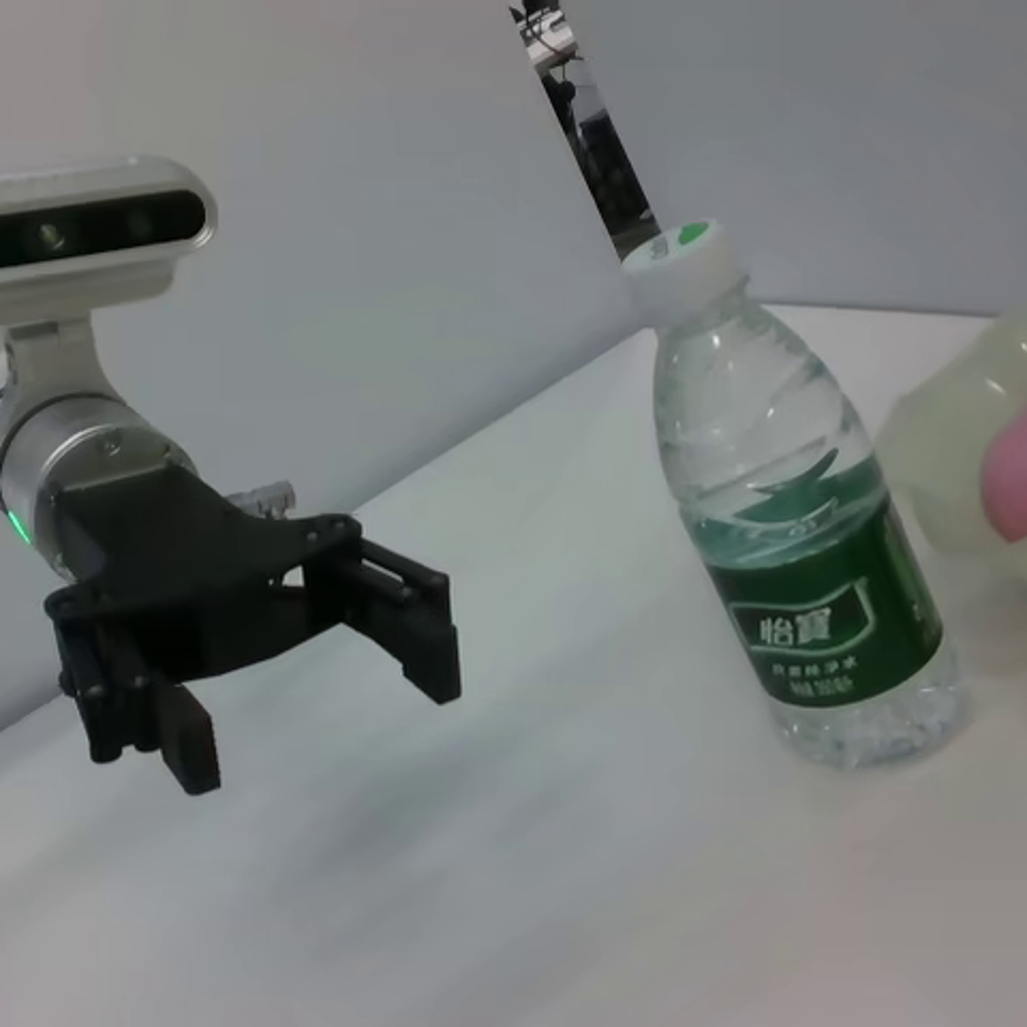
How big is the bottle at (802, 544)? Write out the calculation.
Physical size ~ 18.2 cm
Endpoints: (677, 232), (888, 760)
Size in pixels = sqrt((888 - 677)**2 + (760 - 232)**2) = 569 px
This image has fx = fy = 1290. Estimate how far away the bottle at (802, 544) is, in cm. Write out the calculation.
Depth = focal length * physical size / size in pixels = 1290 * 18.2 / 569 = 41.3 cm
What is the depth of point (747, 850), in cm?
41.7
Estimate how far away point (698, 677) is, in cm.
51.7
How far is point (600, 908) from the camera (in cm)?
42.8
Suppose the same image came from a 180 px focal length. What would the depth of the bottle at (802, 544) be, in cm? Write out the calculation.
Depth = focal length * physical size / size in pixels = 180 * 18.2 / 569 = 5.8 cm
